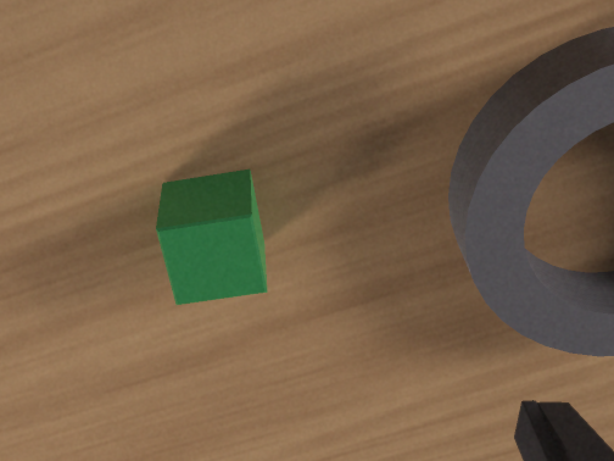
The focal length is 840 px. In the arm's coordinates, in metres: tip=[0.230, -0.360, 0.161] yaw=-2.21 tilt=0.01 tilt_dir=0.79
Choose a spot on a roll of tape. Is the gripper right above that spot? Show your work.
Roll of tape: pixel (539, 135)
Spot straight below the gripper: (230, 60)
Error right in the picture ~ 0.092 m
Error up in the picture ~ -0.015 m
Picture right, in the arm's axes = (cos(yaw), sin(yaw)) = (cos(-2.21), sin(-2.21)) = (-0.597, -0.803)
Picture up, in the arm's axes = (-sin(yaw), cos(yaw)) = (0.803, -0.597)
Move = error right * picture right + error up * picture up = 0.092 * (-0.597, -0.803) + (-0.015) * (0.803, -0.597) = (-0.067, -0.065) m
Goal = tip + move = (0.230, -0.360) + (-0.067, -0.065) = (0.163, -0.425) m
Length of the move = sqrt((-0.067)**2 + (-0.065)**2) = 0.093 m
Lined up (within 0.02 m)? 0.093 >= 0.02, so no
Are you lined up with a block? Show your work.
Block: pixel (212, 237)
Spot straight below the gripper: (230, 60)
Error right in the picture ~ -0.005 m
Error up in the picture ~ -0.046 m
Picture right, in the arm's axes = (cos(yaw), sin(yaw)) = (cos(-2.21), sin(-2.21)) = (-0.597, -0.803)
Picture up, in the arm's axes = (-sin(yaw), cos(yaw)) = (0.803, -0.597)
Move = error right * picture right + error up * picture up = -0.005 * (-0.597, -0.803) + (-0.046) * (0.803, -0.597) = (-0.034, 0.031) m
Goal = tip + move = (0.230, -0.360) + (-0.034, 0.031) = (0.196, -0.329) m
Length of the move = sqrt((-0.034)**2 + 0.031**2) = 0.046 m
Lined up (within 0.02 m)? 0.046 >= 0.02, so no
